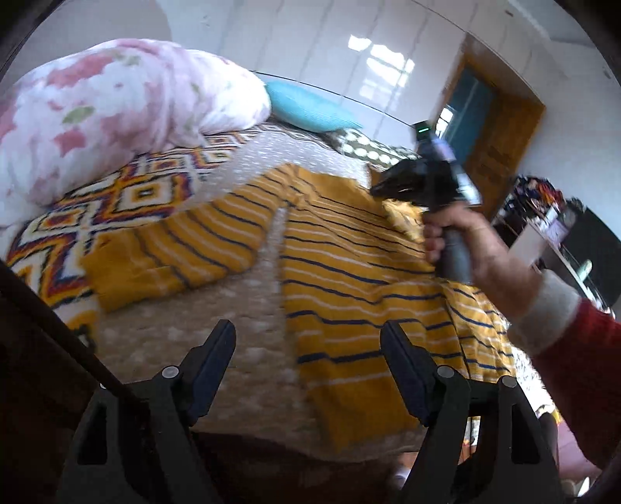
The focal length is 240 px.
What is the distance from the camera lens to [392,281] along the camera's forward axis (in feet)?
1.014

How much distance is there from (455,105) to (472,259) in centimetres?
343.3

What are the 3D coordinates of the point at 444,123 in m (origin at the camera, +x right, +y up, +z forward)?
(1.825, 1.854, 2.448)

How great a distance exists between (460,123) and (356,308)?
3.550 metres

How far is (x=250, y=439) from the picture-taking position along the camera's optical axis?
135mm

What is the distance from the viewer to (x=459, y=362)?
0.693 ft

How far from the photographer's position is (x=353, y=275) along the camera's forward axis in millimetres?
287

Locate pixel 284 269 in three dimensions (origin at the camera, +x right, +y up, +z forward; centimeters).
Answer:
(-2.7, -1.0, 25.6)

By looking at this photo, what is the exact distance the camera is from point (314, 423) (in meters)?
0.157

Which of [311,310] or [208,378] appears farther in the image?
[311,310]

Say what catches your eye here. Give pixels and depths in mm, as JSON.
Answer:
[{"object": "bed", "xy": [241, 310], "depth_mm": 200}, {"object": "yellow striped sweater", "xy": [349, 279], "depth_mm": 278}]

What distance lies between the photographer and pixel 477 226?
0.714ft

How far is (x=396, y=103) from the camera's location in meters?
1.776

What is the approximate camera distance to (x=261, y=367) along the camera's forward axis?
17.1cm

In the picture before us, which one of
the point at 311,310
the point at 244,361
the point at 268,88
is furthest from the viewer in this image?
the point at 268,88

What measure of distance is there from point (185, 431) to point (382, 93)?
7.910 feet

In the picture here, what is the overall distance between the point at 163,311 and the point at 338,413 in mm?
161

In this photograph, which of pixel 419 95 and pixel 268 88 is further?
pixel 419 95
